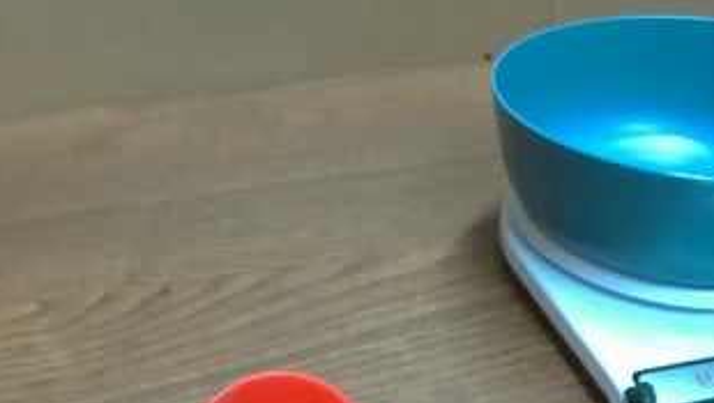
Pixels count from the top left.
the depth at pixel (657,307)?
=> Approx. 0.338m.
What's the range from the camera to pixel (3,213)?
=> Approx. 0.455m.
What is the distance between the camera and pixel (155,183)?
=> Approx. 0.482m.
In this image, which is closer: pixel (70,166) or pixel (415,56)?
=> Pixel (70,166).
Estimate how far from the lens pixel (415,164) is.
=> Approx. 0.495m.
